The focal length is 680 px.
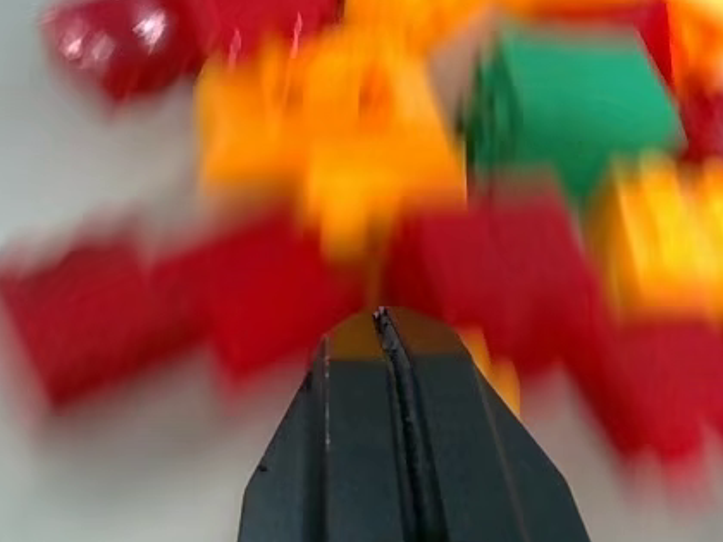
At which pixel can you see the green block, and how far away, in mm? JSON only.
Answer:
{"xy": [567, 105], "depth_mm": 139}

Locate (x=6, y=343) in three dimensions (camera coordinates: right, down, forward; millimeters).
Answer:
(-54, 11, 101)

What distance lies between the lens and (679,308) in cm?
12.7

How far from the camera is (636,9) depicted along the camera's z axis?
0.172m

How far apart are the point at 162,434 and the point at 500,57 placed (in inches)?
4.05

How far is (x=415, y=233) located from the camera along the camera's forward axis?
116 millimetres

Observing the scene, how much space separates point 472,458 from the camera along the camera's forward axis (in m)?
0.064

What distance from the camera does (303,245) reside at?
121 mm

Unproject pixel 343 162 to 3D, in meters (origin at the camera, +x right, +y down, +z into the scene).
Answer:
(-0.003, -0.020, 0.127)

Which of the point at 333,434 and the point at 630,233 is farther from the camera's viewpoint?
the point at 630,233

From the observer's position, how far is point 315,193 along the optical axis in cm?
12.1

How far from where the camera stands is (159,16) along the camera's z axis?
0.145 metres

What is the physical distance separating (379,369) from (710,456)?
0.072m

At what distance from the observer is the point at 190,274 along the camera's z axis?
0.111 metres

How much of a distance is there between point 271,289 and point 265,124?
0.116 feet

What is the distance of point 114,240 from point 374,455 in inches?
2.77

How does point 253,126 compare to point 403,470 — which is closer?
point 403,470
